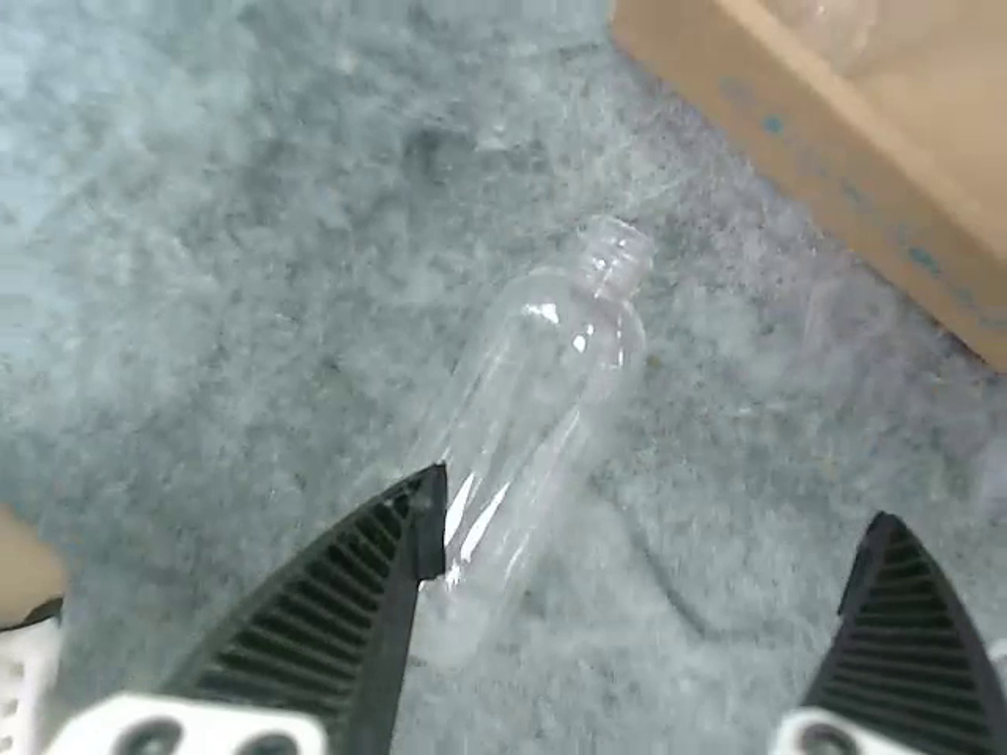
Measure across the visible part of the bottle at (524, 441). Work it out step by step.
True size ≈ 4.6 cm
Edge pixels: (442, 394), (586, 477)
Size in pixels = √((586 − 442)² + (477 − 394)²) = 166 px
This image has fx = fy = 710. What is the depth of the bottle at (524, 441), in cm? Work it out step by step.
Depth = focal length × true size ÷ size in pixels = 710 × 4.6 ÷ 166 = 19.7 cm
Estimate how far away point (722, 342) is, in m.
0.196
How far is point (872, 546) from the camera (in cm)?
10.9
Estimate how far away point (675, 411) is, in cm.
19.8
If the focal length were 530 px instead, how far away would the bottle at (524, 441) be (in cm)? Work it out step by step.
Depth = focal length × true size ÷ size in pixels = 530 × 4.6 ÷ 166 = 14.7 cm
